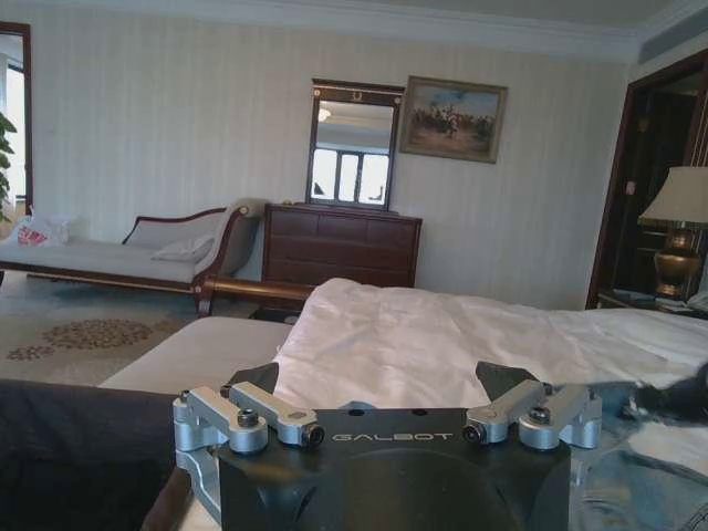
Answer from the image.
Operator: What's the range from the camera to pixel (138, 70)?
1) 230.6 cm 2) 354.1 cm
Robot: 2)
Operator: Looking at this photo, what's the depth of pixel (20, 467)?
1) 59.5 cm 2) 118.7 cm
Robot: 1)
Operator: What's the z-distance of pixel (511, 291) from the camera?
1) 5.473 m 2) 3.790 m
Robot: 2)
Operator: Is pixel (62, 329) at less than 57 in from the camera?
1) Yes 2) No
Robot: 2)
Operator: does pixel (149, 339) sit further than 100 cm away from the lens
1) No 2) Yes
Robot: 2)
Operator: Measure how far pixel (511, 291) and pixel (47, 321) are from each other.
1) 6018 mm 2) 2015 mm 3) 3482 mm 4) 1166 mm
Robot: 3)
